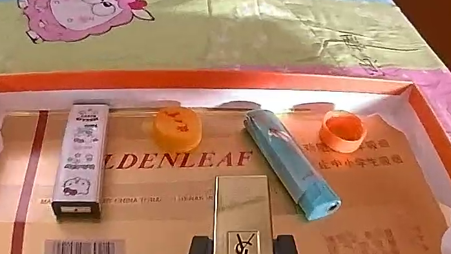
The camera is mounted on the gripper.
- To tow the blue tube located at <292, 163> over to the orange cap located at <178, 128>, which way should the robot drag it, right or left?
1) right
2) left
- 2) left
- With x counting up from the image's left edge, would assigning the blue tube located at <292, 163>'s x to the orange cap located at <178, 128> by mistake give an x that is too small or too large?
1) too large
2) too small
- 1) too large
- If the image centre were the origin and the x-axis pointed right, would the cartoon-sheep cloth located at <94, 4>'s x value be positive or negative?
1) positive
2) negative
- 2) negative
